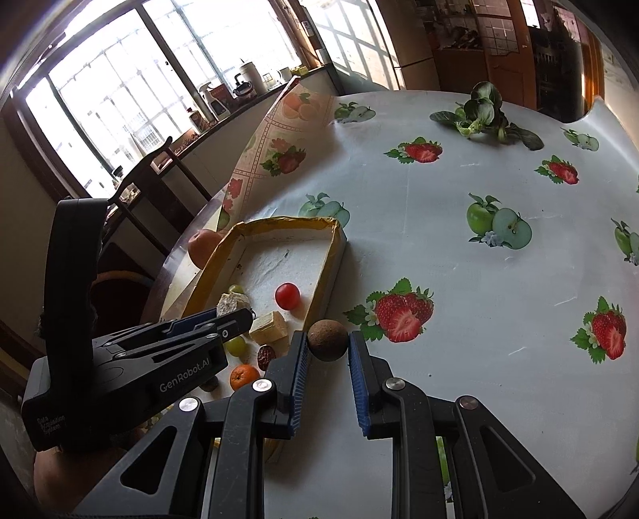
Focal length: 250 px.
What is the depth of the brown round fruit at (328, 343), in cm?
12.8
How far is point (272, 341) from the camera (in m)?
0.28
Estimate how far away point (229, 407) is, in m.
0.06
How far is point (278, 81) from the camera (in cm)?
118.5
